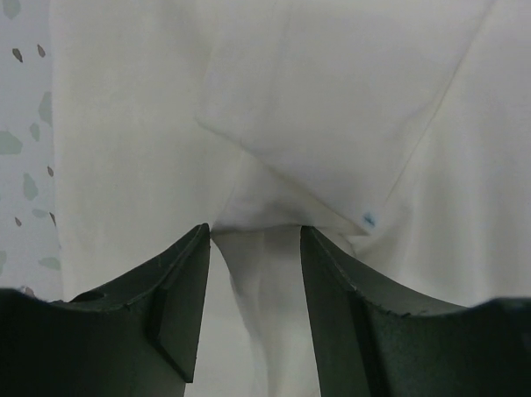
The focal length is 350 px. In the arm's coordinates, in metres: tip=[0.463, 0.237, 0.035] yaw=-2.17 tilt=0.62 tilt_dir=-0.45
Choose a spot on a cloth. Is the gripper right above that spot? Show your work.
Cloth: at (354, 107)
Where the gripper would land: (256, 226)
Offset right in the image ≈ 0.040 m
Offset up in the image ≈ 0.053 m
Image right, in the arm's axes = (cos(yaw), sin(yaw)) = (cos(-2.17), sin(-2.17)) = (-0.564, -0.826)
Image up, in the arm's axes = (-sin(yaw), cos(yaw)) = (0.826, -0.564)
Move = offset right × image right + offset up × image up = 0.040 × (-0.564, -0.826) + 0.053 × (0.826, -0.564) = (0.021, -0.063) m
New position = tip + move = (0.463, 0.237) + (0.021, -0.063) = (0.484, 0.174) m
Length of the move = √(0.021² + (-0.063)²) = 0.066 m
Lined up (within 0.02 m)? 0.066 ≥ 0.02, so no
